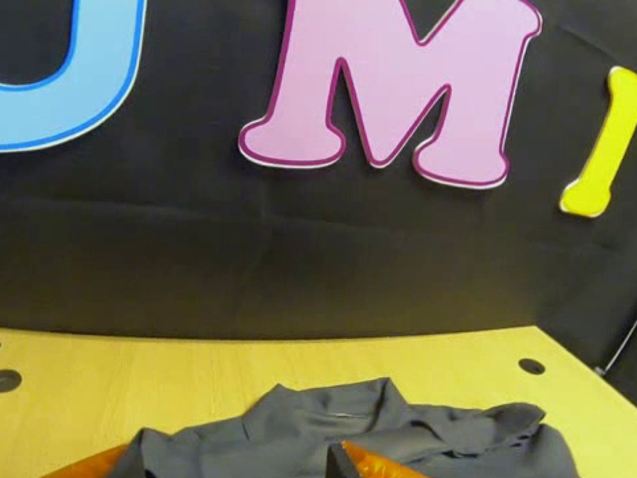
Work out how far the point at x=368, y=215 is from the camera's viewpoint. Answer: 52.3 centimeters
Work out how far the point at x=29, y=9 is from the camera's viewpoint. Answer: 27.6 centimeters
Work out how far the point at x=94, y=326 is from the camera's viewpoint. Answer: 52.4 centimeters
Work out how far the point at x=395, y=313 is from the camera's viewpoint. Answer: 64.9 centimeters
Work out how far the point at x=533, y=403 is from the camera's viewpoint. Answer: 56.6 centimeters
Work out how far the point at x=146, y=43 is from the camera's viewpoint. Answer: 34.1 centimeters
